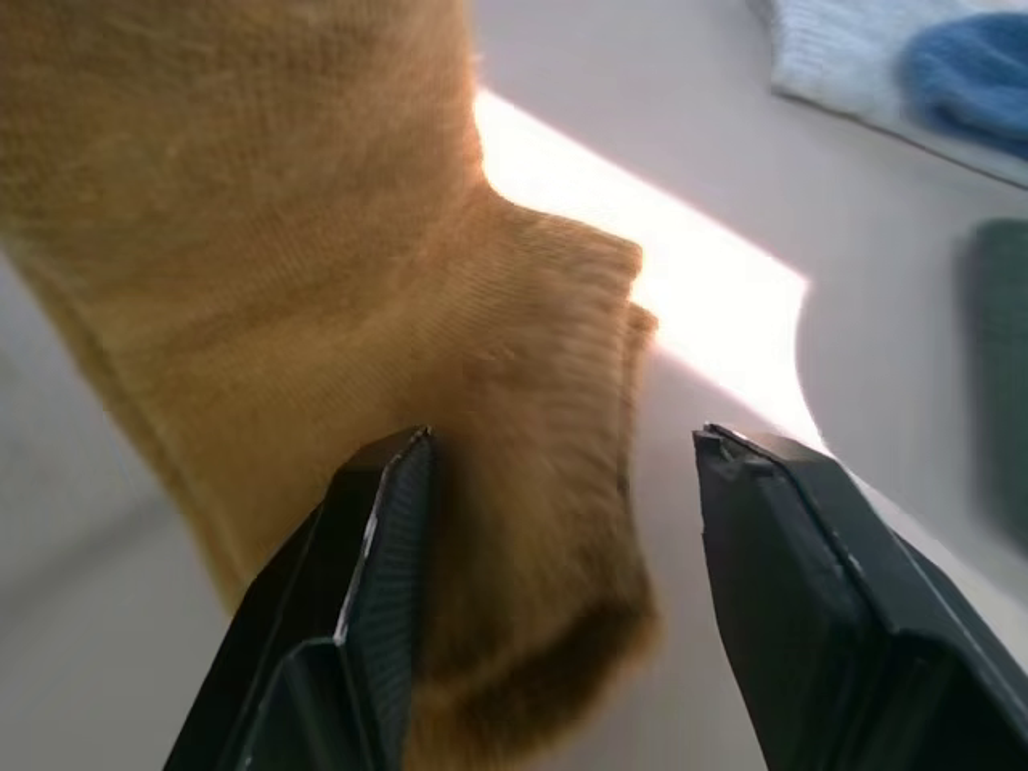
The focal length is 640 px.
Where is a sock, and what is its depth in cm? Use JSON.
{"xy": [259, 232], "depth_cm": 9.2}
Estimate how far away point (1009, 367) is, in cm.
15.0
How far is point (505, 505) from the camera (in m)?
0.09
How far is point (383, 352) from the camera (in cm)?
10.3
